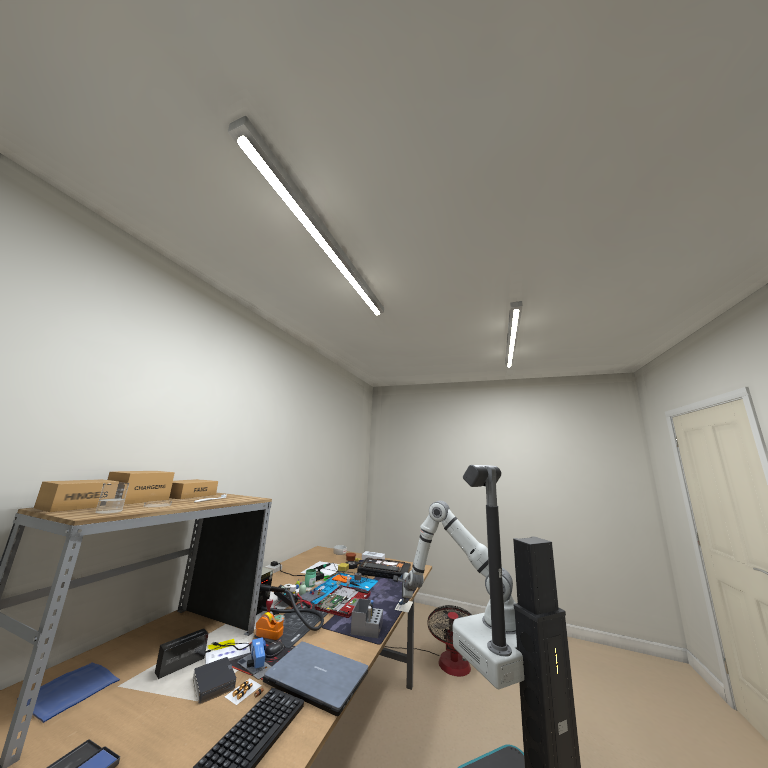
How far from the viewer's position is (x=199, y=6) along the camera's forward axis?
665mm

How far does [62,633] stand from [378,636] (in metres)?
1.25

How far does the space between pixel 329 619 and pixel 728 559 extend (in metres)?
2.64

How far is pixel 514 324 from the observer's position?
6.464ft

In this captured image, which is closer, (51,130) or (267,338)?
(51,130)

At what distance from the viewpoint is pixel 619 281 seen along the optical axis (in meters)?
1.57

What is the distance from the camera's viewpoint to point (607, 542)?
9.036 feet

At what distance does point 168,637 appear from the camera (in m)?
1.24

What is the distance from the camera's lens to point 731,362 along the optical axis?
1.79 metres

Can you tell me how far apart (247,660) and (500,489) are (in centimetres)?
279.8

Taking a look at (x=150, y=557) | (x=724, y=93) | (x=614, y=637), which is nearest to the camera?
(x=724, y=93)

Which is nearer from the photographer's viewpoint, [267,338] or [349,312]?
[349,312]

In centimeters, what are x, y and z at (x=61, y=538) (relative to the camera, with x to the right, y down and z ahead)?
(-126.3, 60.5, 111.1)

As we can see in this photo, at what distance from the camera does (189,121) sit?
35.35 inches

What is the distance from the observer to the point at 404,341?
249.1 centimetres

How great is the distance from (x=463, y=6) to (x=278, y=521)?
2677 millimetres

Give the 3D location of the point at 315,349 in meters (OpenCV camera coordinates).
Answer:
(-0.669, -0.337, 2.767)

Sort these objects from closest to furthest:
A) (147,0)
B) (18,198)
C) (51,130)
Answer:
(147,0) < (51,130) < (18,198)

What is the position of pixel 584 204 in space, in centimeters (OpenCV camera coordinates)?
(79.4, -71.1, 112.3)

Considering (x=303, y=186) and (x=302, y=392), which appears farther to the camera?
(x=302, y=392)

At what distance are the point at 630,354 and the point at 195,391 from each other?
3460 mm

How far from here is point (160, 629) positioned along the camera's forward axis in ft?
4.25

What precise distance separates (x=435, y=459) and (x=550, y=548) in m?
2.36
